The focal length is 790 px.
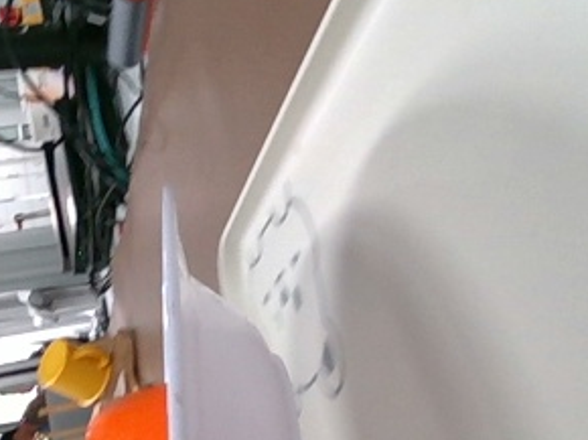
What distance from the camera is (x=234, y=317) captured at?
0.217 m

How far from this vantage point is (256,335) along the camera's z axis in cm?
22.0

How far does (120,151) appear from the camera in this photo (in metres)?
0.853

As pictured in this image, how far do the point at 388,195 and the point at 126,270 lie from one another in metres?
0.725

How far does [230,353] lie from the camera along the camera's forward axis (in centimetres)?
20.7

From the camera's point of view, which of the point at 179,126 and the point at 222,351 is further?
the point at 179,126

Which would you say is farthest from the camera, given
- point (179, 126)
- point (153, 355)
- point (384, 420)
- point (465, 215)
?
point (153, 355)

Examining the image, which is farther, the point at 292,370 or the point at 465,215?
the point at 292,370

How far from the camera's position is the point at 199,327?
8.03 inches

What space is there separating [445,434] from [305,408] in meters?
0.133

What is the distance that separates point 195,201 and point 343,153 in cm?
28.0

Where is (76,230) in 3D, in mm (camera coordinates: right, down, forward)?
(-308, 15, 1093)

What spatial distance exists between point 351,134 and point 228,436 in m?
0.138

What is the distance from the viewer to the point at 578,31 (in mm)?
179

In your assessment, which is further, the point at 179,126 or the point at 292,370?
the point at 179,126

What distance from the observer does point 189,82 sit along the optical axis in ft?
1.741

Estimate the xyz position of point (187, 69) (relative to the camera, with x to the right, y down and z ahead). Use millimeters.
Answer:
(-72, -99, 532)

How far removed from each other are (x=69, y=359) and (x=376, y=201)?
76.2 cm

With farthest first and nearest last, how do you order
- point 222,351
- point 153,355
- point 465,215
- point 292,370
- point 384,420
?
point 153,355 > point 292,370 > point 384,420 > point 465,215 > point 222,351

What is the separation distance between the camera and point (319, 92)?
0.306 meters

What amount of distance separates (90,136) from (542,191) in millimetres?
756

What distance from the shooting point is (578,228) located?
18.5 cm

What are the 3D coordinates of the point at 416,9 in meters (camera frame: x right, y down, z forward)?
(0.035, -0.061, 0.241)
